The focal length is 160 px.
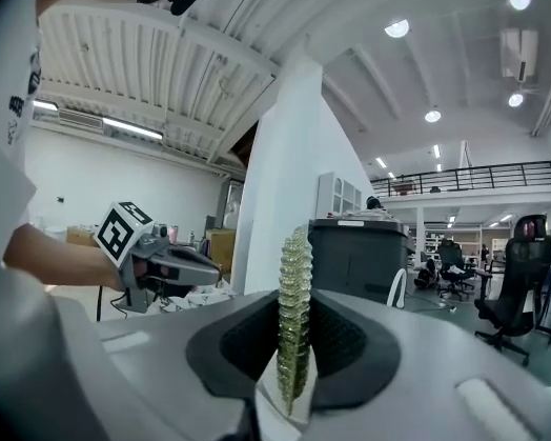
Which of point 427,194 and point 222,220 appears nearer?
point 222,220

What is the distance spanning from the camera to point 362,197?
2.47m

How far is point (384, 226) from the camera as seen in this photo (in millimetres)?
582

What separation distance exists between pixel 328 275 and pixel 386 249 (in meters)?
0.31

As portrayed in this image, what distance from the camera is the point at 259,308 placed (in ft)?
0.28

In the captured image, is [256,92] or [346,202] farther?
[346,202]

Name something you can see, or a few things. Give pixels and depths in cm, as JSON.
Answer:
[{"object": "scrubber", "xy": [294, 306], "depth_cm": 9.4}]

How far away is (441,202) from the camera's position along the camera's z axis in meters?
3.30

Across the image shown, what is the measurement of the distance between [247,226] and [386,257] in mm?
1228

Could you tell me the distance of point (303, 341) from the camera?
0.09m

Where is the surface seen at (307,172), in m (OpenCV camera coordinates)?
(0.174, -0.266, 0.832)

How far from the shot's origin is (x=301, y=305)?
94 millimetres

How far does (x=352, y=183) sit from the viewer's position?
92.67 inches

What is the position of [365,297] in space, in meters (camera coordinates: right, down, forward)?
(0.403, 0.363, 0.627)

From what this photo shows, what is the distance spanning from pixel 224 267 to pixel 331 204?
1461 millimetres

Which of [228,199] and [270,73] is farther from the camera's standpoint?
[228,199]

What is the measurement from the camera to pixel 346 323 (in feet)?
0.22

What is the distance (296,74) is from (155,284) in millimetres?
1262
